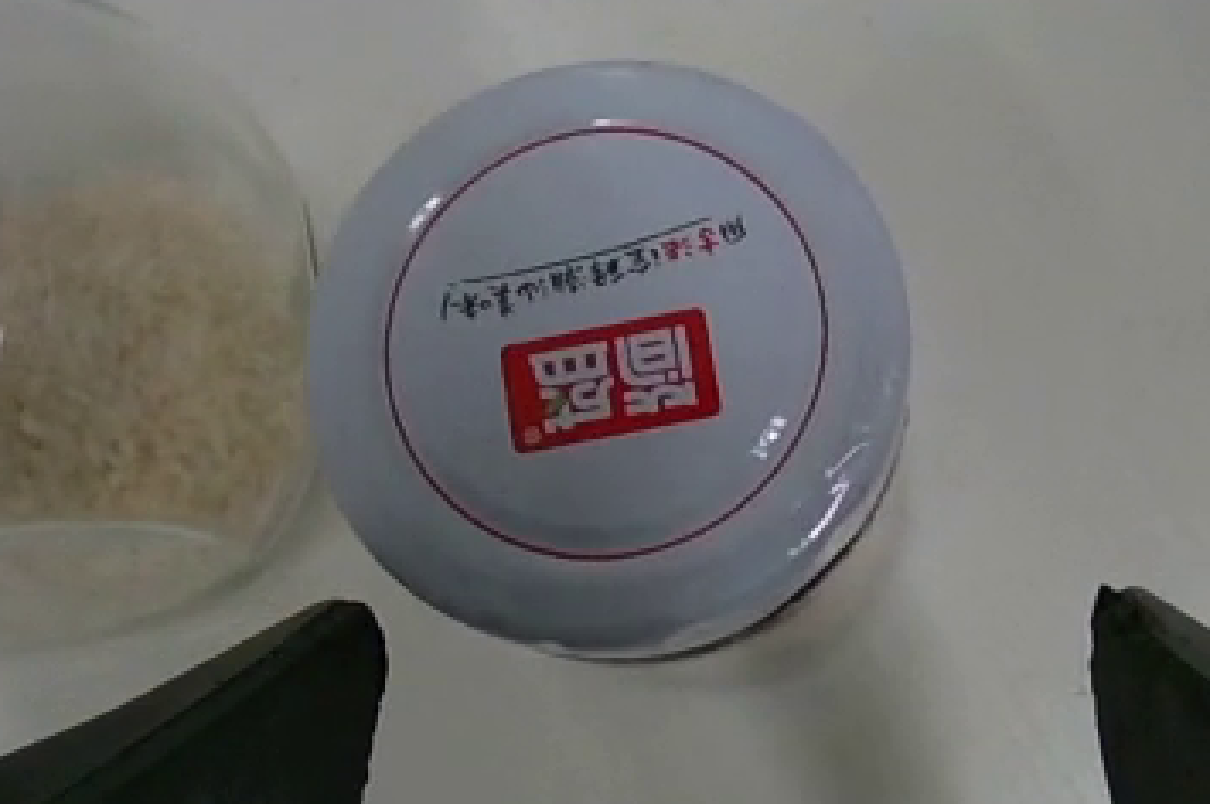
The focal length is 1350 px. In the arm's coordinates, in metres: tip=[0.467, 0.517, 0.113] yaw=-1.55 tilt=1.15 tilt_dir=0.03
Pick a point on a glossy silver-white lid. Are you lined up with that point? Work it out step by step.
Glossy silver-white lid: at (611, 318)
Where the gripper would land if lowered straight down: (733, 623)
Offset right in the image: about -0.010 m
Offset up in the image: about 0.026 m
Image right, in the arm's axes = (cos(yaw), sin(yaw)) = (cos(-1.55), sin(-1.55)) = (0.021, -1.000)
Image up, in the arm's axes = (-sin(yaw), cos(yaw)) = (1.000, 0.021)
Move = offset right * image right + offset up * image up = -0.010 * (0.021, -1.000) + 0.026 * (1.000, 0.021) = (0.026, 0.011) m
Goal = tip + move = (0.467, 0.517) + (0.026, 0.011) = (0.493, 0.528) m
Distance to move = sqrt(0.026^2 + 0.011^2) = 0.028 m
Lined up (within 0.02 m)? 0.028 >= 0.02, so no
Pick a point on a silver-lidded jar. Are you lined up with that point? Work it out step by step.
Silver-lidded jar: at (103, 403)
Where the gripper would land if lowered straight down: (733, 623)
Offset right in the image: about -0.108 m
Offset up in the image: about 0.046 m
Image right, in the arm's axes = (cos(yaw), sin(yaw)) = (cos(-1.55), sin(-1.55)) = (0.021, -1.000)
Image up, in the arm's axes = (-sin(yaw), cos(yaw)) = (1.000, 0.021)
Move = offset right * image right + offset up * image up = -0.108 * (0.021, -1.000) + 0.046 * (1.000, 0.021) = (0.044, 0.109) m
Goal = tip + move = (0.467, 0.517) + (0.044, 0.109) = (0.511, 0.626) m
Distance to move = sqrt(0.044^2 + 0.109^2) = 0.118 m
Lined up (within 0.02 m)? 0.118 >= 0.02, so no
